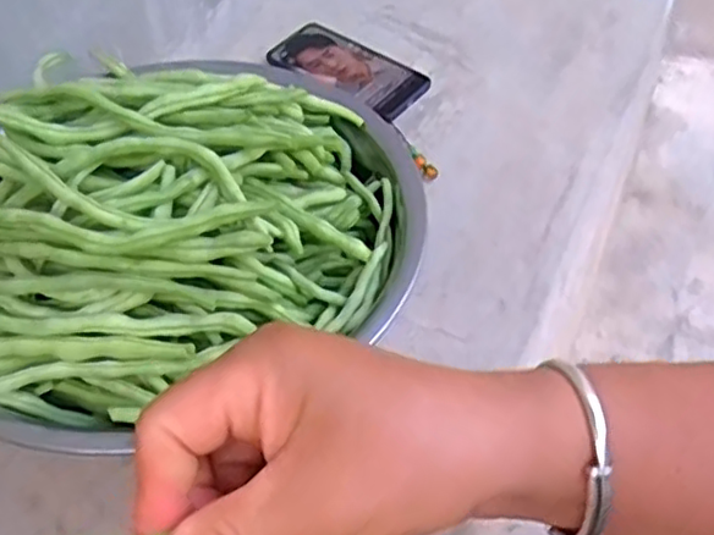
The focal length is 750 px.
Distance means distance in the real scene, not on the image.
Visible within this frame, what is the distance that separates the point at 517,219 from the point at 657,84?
0.612 meters

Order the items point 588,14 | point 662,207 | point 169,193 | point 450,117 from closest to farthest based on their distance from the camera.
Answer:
point 169,193 → point 450,117 → point 588,14 → point 662,207

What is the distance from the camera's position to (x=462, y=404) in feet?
0.722

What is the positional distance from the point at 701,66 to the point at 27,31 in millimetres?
963

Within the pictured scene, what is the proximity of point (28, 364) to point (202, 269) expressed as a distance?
111 mm

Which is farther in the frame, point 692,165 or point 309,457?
point 692,165

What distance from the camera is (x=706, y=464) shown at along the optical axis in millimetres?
232

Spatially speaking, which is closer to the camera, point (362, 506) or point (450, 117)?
point (362, 506)

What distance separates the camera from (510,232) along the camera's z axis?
646 mm

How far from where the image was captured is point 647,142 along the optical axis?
3.616ft

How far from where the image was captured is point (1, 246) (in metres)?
0.434

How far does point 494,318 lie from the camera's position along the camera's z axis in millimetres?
589

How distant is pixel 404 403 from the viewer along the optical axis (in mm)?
216

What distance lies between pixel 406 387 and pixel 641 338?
28.09 inches

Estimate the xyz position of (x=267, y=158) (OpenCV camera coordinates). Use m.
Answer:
(-0.059, -0.072, 0.492)

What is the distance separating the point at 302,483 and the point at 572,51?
737 millimetres

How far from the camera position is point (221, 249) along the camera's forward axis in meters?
0.418

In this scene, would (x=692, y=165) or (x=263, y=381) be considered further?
(x=692, y=165)

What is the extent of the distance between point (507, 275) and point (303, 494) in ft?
1.441

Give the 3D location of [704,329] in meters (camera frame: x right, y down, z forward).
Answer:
(0.407, 0.072, 0.880)

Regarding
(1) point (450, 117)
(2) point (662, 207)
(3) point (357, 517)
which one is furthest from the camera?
(2) point (662, 207)

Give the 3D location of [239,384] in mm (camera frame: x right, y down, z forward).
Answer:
(-34, 34, 217)

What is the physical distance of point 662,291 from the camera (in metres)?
0.914
